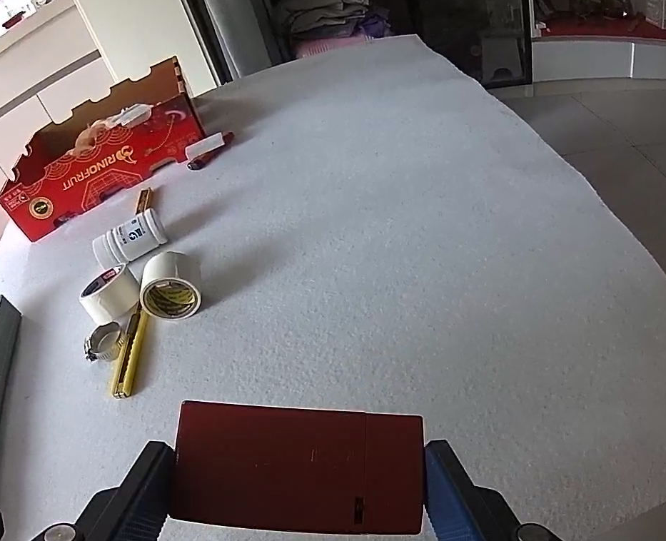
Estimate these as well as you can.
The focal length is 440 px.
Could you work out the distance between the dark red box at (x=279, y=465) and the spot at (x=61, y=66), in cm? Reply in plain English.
About 140.3cm.
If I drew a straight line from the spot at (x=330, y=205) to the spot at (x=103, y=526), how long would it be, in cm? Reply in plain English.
Just about 35.0cm.
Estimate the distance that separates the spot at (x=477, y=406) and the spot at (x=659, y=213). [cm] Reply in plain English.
I'd say 122.5cm.
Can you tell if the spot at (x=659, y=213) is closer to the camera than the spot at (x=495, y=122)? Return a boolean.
false
